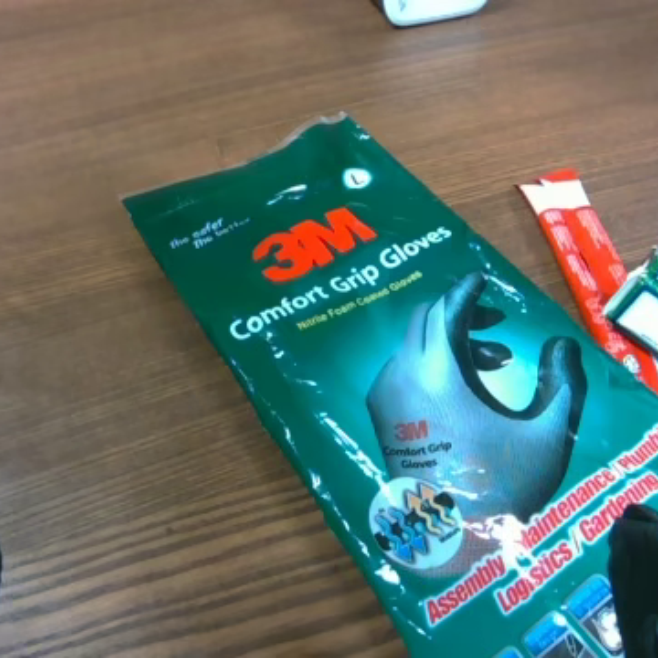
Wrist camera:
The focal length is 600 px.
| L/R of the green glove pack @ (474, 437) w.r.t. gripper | right |
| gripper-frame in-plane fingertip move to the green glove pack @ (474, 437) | right 61 mm and down 58 mm |
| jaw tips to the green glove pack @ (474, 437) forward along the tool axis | 107 mm |
